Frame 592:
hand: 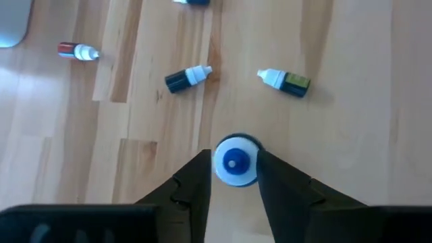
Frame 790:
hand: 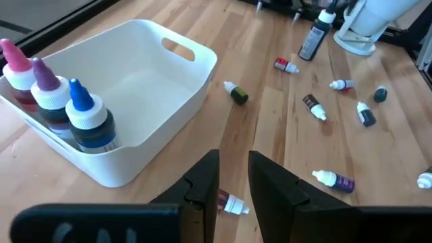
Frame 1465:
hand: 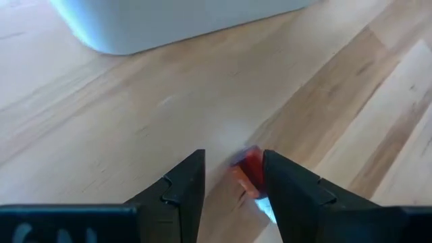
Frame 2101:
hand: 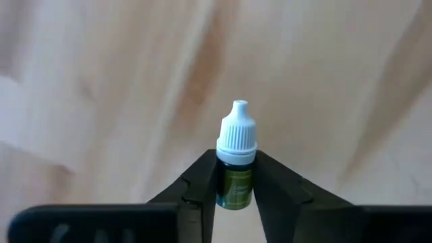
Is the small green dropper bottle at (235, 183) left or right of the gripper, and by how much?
Left 0.002m.
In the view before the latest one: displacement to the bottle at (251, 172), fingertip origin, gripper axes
Right 0.008m, down 0.009m and forward 0.006m.
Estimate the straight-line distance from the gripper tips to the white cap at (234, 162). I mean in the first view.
0.003m.
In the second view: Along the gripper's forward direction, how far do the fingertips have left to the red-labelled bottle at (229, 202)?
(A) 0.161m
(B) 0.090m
(B)
